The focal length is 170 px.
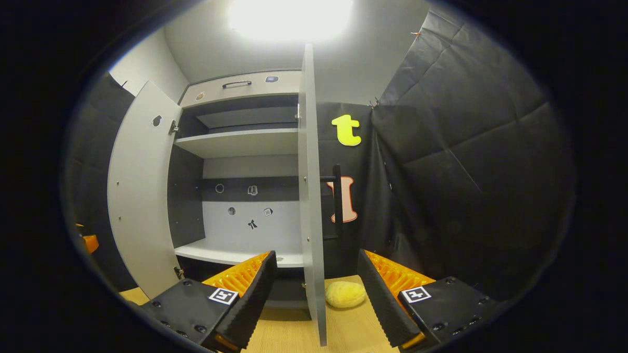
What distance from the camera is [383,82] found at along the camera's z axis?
1.126 m

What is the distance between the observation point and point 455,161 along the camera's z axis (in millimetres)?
425

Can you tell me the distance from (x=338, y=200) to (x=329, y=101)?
3.775ft

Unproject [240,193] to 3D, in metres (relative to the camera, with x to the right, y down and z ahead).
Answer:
(-0.316, 0.080, 0.679)

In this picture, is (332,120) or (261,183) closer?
(261,183)

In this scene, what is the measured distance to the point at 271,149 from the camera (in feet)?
2.069

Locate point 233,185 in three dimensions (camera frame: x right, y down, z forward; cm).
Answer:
(-35.2, 4.1, 68.0)

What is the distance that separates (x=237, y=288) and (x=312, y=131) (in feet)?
0.652

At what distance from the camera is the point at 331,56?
3.630 feet

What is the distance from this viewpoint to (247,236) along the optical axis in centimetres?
64.5

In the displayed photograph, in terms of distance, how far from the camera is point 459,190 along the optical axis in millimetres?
412

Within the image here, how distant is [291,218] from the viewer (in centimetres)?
68.7

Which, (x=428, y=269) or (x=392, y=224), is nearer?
(x=428, y=269)

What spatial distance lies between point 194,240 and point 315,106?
70.9cm

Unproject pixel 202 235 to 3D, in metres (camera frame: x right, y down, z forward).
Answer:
(-0.500, 0.295, 0.592)

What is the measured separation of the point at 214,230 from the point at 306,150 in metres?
0.681

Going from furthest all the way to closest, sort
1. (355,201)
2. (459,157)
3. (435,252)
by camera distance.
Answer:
(355,201), (435,252), (459,157)

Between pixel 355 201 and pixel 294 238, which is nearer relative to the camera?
pixel 294 238

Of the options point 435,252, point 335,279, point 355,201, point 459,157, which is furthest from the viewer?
point 355,201

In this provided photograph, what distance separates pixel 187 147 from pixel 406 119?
95.6cm

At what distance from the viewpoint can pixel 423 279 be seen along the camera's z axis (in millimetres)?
72

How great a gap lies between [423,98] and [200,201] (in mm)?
1089

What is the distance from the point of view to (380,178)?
993 mm
